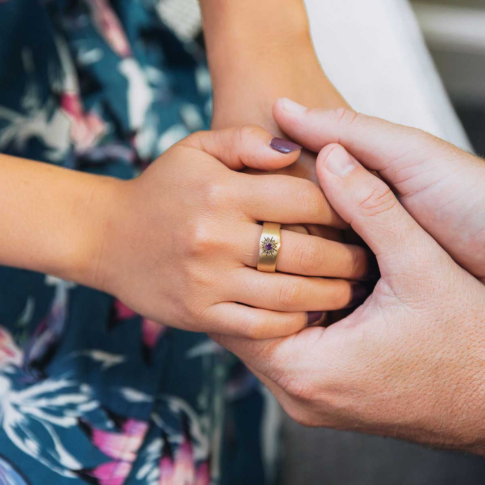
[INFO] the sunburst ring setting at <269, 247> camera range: 27.9 cm
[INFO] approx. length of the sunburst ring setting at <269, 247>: 2.0 cm
